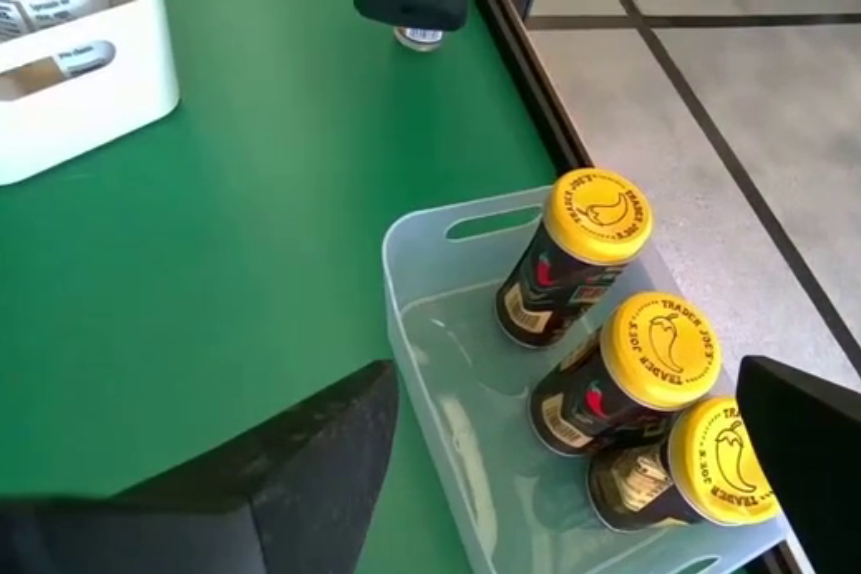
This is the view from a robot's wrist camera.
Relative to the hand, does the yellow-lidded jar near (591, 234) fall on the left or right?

right

